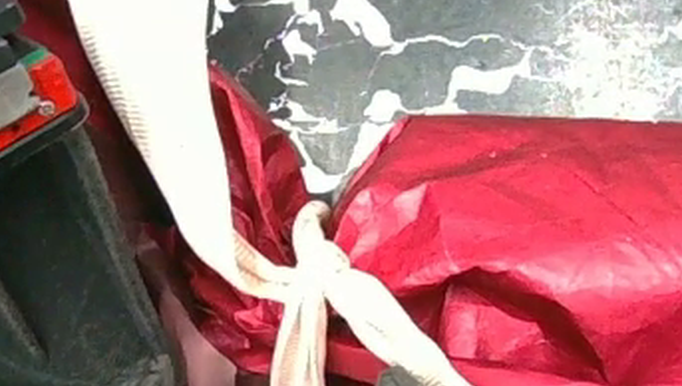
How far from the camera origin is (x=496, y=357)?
0.148 meters

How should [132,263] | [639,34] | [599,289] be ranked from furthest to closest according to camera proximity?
[639,34] > [132,263] > [599,289]

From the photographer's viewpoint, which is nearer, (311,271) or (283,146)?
(311,271)

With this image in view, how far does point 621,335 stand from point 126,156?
0.337 ft

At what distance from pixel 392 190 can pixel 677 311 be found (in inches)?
2.00

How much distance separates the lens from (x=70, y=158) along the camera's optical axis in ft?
0.458

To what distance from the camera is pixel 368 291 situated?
14.6 cm

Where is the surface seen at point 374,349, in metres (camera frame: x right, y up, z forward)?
(0.006, -0.027, 0.145)

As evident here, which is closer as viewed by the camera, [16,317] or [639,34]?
[16,317]

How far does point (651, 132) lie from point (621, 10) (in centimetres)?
5.4

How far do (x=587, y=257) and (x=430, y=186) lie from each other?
29mm

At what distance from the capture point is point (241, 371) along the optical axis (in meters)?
0.171

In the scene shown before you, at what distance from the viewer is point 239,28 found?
0.212 metres

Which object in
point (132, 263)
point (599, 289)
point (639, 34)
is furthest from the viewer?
point (639, 34)

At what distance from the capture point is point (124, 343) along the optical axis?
0.166 meters

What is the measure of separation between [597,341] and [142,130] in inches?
3.44

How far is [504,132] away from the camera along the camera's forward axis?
0.165 metres

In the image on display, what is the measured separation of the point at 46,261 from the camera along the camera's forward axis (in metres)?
0.151

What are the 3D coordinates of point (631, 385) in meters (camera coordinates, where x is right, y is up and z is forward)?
(0.048, -0.032, 0.143)

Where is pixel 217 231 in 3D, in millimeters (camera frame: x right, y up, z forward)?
(-23, -7, 156)

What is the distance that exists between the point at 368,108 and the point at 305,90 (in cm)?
1.6

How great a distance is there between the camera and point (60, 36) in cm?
17.4
